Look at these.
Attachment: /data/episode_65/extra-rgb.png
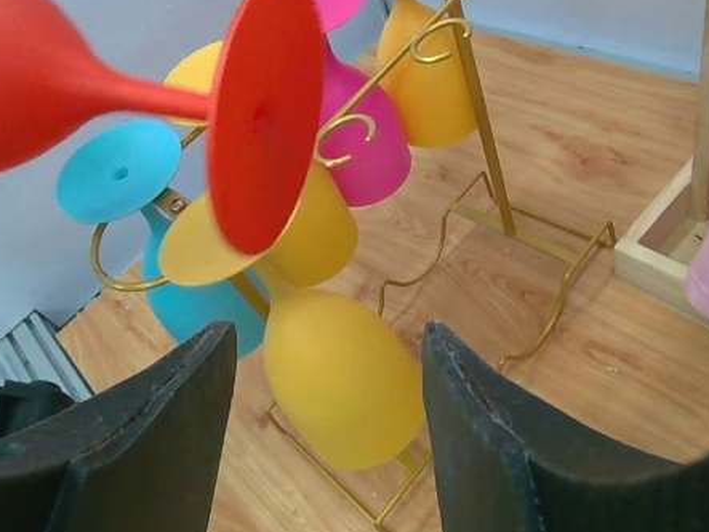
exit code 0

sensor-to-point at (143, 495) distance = 86 mm
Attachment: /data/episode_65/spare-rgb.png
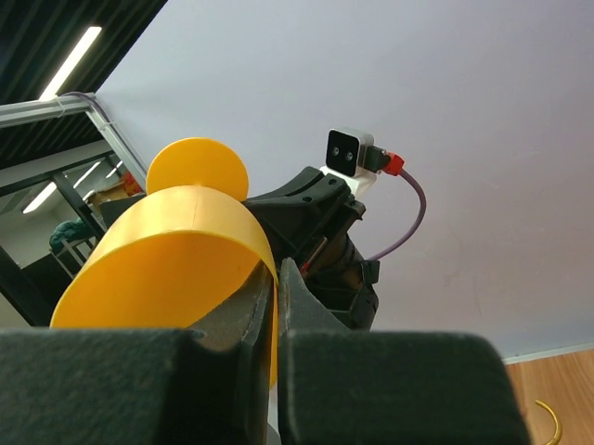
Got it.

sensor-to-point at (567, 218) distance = 601 mm
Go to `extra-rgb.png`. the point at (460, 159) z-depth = 747 mm
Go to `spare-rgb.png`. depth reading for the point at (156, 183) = 249 mm
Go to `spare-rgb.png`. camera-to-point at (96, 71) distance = 3080 mm
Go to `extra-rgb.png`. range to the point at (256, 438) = 614 mm
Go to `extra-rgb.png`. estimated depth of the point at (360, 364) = 331 mm
